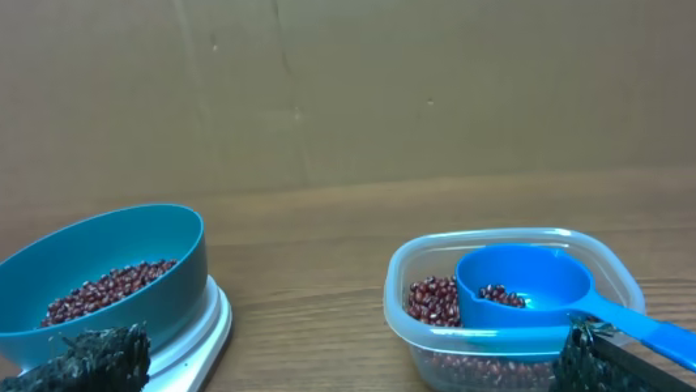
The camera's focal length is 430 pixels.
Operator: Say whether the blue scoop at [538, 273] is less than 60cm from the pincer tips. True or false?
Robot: True
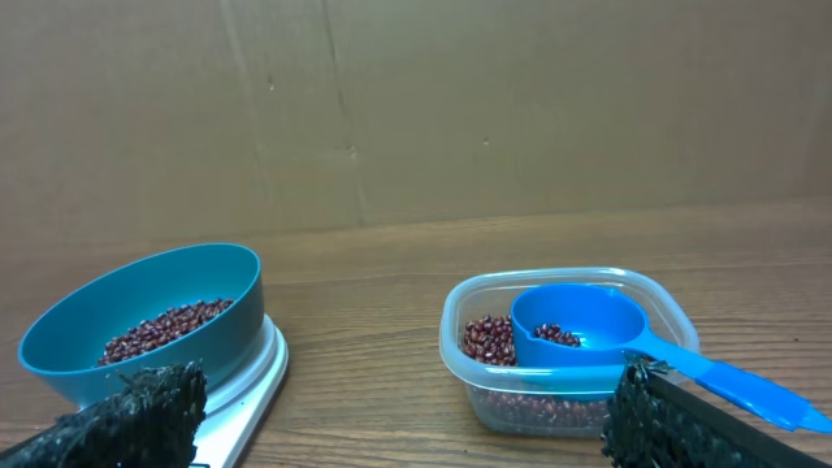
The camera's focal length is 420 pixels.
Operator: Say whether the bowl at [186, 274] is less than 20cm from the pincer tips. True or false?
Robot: False
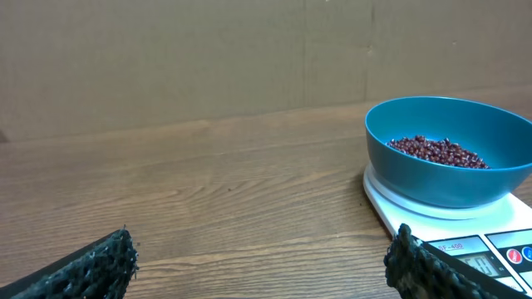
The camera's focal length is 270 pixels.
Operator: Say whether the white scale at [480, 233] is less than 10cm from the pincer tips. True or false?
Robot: False
